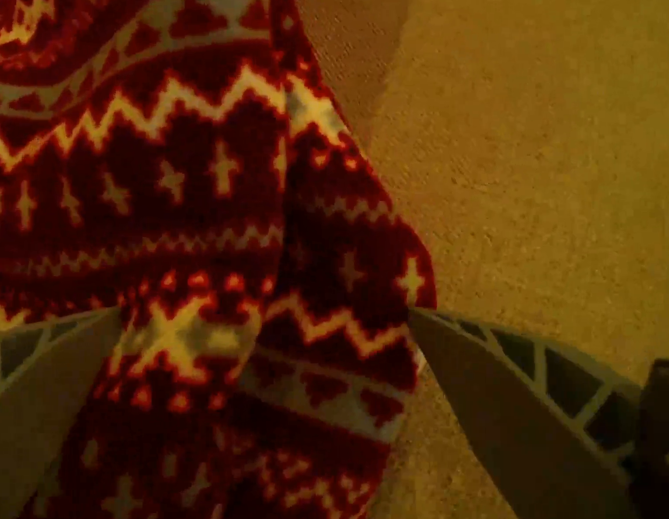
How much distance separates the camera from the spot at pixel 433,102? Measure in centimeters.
~18.0 centimeters

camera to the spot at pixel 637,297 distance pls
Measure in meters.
~0.150 meters

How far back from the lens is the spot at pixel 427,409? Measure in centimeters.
~13.6 centimeters

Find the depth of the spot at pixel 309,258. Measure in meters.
~0.119 meters

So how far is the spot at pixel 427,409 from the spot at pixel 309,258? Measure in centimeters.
~6.0 centimeters

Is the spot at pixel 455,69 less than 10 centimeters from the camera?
nope

